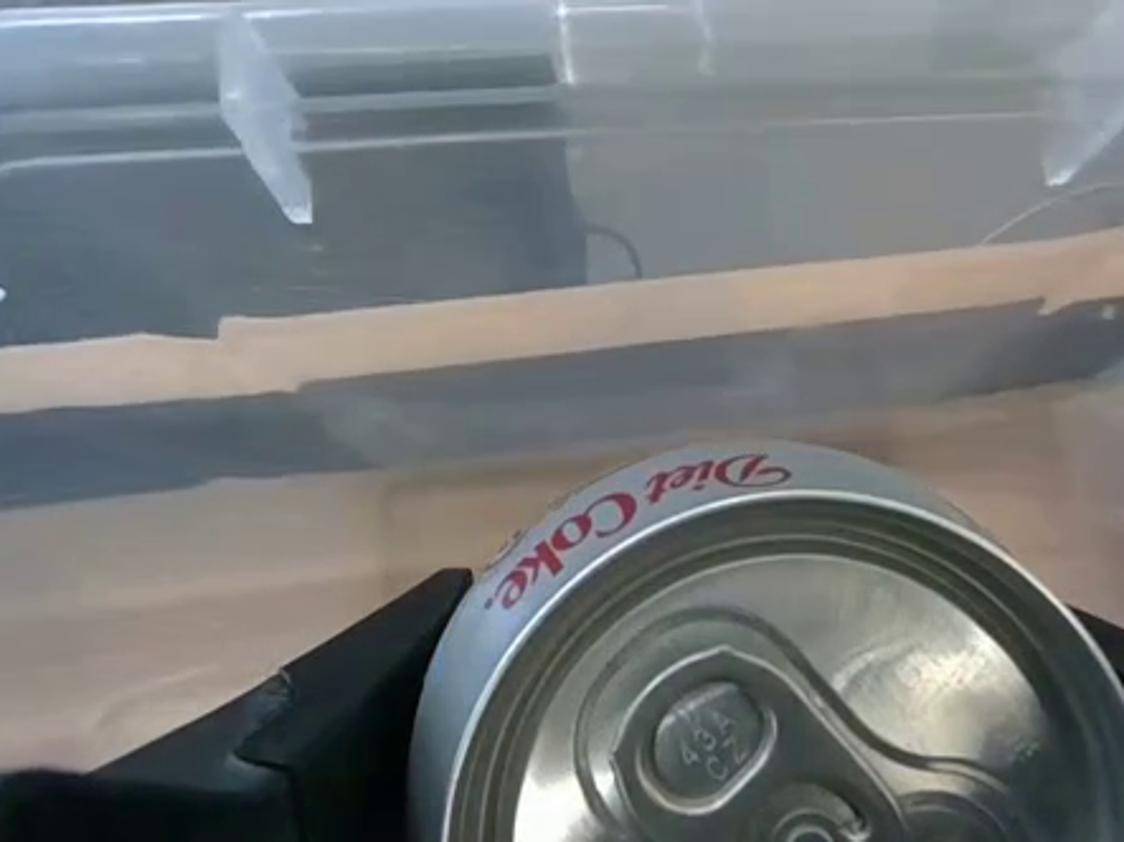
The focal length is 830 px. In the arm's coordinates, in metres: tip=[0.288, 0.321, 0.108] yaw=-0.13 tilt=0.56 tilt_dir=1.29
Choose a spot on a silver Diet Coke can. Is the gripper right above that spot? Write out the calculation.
Silver Diet Coke can: pixel (787, 686)
Going straight down, the gripper lands at: (730, 608)
Gap right in the picture: about -0.001 m
Gap up in the picture: about -0.008 m
Picture right, in the arm's axes = (cos(yaw), sin(yaw)) = (cos(-0.13), sin(-0.13)) = (0.992, -0.130)
Picture up, in the arm's axes = (-sin(yaw), cos(yaw)) = (0.130, 0.992)
Move = gap right * picture right + gap up * picture up = -0.001 * (0.992, -0.130) + (-0.008) * (0.130, 0.992) = (-0.002, -0.008) m
Target = tip + move = (0.288, 0.321) + (-0.002, -0.008) = (0.286, 0.313) m
Length of the move = sqrt((-0.002)^2 + (-0.008)^2) = 0.008 m
Lined up (within 0.02 m)? 0.008 < 0.02, so yes
